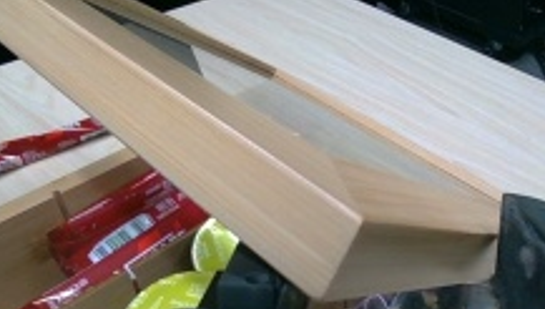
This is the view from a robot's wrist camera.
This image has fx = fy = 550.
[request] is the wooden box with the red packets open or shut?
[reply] open
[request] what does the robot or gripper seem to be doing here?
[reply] it seems to be handling the lid of a wooden box, either opening or closing it.
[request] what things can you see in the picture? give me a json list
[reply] ["wooden box", "wooden lid with a clear panel", "red packets", "yellow-green round items", "light wood table", "black gripper parts"]
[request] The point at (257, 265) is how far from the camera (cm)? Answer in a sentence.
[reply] The depth is 7.8 cm.
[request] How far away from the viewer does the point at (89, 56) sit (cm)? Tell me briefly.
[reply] Roughly 9.8 cm.
